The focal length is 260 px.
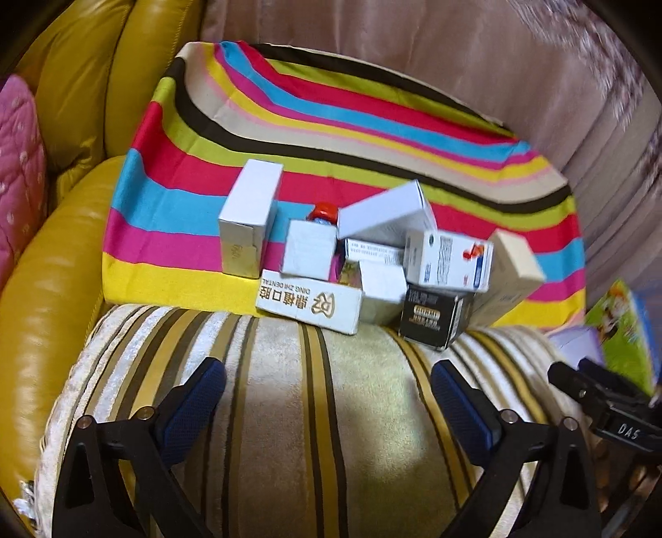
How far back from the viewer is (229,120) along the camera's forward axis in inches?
12.49

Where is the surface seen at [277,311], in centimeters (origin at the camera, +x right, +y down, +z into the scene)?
(-3.5, 1.8, 18.5)

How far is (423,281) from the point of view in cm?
18.1

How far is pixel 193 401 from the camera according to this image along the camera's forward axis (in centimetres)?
7.8

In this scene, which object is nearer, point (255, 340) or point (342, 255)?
point (255, 340)

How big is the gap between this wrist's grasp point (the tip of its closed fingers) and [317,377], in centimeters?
1.4

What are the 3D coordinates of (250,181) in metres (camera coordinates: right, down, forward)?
(-0.062, -0.086, 0.190)

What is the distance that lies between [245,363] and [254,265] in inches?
3.67

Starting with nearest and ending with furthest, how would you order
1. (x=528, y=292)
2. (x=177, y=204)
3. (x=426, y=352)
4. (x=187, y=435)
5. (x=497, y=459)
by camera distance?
(x=497, y=459), (x=187, y=435), (x=426, y=352), (x=528, y=292), (x=177, y=204)

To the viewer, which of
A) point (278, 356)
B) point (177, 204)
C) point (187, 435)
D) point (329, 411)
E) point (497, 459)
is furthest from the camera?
point (177, 204)

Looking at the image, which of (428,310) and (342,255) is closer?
(428,310)

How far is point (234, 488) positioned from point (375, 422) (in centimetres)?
7.0

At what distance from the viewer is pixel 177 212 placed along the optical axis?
0.738 ft

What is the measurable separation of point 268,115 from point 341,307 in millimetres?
407

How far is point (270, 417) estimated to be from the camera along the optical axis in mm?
101

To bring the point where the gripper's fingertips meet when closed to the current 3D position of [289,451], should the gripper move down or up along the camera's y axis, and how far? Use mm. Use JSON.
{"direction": "down", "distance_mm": 33}

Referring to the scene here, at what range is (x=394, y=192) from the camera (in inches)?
8.05

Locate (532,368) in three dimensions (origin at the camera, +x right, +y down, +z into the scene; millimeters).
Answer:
(165, 66, 148)

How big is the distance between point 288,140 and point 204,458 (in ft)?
1.35

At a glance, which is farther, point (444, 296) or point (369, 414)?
point (444, 296)

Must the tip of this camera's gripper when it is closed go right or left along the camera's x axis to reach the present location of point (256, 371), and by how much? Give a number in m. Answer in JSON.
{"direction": "left", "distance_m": 0.035}

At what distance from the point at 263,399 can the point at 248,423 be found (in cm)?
1.5

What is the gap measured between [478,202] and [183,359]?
1.699 feet

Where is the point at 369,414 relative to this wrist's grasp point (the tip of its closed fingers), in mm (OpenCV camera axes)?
(21, 27, -19)

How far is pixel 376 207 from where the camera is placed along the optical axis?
210 mm

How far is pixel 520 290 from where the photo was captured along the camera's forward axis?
0.631ft

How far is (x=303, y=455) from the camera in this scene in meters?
0.09
